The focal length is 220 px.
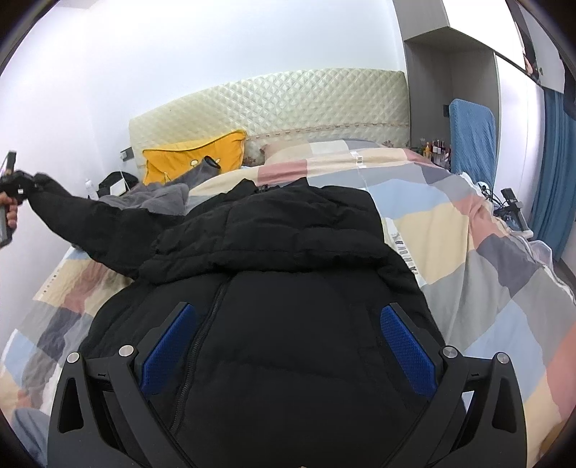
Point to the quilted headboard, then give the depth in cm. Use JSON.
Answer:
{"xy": [288, 105], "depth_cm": 101.3}

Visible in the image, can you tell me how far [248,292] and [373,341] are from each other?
0.535ft

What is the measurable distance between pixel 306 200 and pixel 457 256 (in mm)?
315

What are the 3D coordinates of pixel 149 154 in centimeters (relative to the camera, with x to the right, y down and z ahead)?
(-77.0, -49.0, 102.6)

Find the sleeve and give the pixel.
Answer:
(72, 213)

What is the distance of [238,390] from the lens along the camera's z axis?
164 millimetres

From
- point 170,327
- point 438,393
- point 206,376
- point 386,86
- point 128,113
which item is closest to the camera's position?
point 438,393

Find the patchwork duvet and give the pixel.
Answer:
(478,252)

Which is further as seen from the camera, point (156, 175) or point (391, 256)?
point (156, 175)

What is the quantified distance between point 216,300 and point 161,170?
1066mm

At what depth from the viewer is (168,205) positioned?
62.4cm

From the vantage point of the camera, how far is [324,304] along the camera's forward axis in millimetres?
259

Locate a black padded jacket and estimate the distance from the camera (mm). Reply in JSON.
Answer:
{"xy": [274, 244], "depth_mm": 326}

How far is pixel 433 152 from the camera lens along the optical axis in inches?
41.62

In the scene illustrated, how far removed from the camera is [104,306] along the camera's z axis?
1.001 ft

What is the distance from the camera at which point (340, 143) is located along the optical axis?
93.3 centimetres

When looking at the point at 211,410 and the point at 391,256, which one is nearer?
the point at 211,410

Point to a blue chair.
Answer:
(472,136)

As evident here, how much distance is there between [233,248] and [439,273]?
35.0 centimetres

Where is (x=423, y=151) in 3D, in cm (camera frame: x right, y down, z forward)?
(81.7, -52.7, 105.0)

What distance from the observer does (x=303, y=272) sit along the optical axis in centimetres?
31.2

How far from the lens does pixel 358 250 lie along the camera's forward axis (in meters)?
0.315
